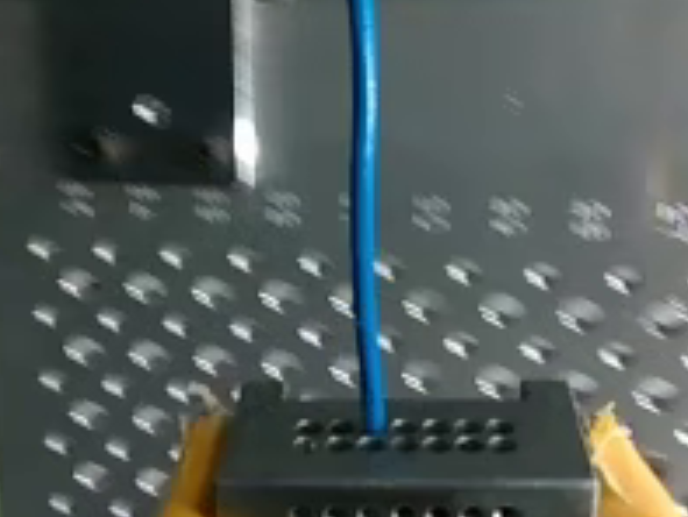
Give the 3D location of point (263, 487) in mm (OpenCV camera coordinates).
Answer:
(-8, 24, 111)

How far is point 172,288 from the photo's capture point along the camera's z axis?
11.48 inches

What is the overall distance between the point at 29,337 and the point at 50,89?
0.072 meters

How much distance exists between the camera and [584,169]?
25.4 centimetres

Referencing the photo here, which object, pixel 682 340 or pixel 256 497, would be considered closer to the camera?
pixel 256 497

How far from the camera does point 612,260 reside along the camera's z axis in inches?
10.12

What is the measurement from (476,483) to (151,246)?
19.5cm

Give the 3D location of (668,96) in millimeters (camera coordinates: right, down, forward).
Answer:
(76, -38, 245)

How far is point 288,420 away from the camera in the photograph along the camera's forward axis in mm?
121

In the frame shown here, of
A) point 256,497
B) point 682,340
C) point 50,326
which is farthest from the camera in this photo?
point 50,326

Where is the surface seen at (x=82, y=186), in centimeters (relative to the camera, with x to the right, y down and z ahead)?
(-7.1, -1.9, 29.1)

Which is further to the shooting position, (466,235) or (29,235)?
(29,235)

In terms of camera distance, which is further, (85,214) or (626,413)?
(85,214)

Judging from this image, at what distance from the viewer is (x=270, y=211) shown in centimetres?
27.8

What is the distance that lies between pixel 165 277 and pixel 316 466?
0.609 feet

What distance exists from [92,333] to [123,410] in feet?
0.079

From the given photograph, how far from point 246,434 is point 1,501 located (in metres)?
0.233

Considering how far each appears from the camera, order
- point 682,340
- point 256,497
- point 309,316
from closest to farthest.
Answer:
point 256,497
point 682,340
point 309,316

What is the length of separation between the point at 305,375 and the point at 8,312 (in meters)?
0.090

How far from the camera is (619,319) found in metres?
0.260

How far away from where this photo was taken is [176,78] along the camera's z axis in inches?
10.73

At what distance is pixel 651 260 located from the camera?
0.835ft

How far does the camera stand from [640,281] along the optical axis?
0.841 feet
